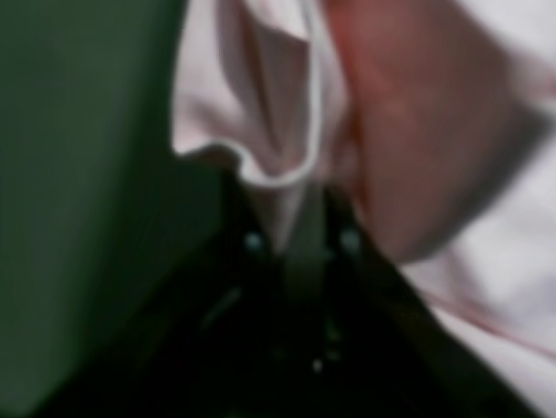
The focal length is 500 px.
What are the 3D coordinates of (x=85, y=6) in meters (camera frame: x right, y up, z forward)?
(-0.069, 0.072, 0.185)

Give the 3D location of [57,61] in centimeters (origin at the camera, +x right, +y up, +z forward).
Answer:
(-7.8, 5.2, 18.1)

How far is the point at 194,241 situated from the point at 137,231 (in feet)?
0.07

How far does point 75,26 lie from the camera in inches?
7.24

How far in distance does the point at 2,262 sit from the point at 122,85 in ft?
0.24

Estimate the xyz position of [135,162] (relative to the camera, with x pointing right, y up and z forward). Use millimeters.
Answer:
(-52, 17, 183)

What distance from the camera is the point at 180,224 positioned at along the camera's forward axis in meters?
0.18

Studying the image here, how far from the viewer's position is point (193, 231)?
0.606ft

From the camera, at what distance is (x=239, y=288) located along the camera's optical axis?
0.09m

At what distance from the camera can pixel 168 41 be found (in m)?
0.19

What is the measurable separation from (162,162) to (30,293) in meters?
0.06

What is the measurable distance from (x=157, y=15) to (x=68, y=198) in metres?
0.08

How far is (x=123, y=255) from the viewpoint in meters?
0.18

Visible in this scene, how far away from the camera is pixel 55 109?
0.587 ft

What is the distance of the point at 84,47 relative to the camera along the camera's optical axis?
7.23 inches

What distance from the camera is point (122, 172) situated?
18.2 cm

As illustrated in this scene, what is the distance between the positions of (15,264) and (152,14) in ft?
0.34
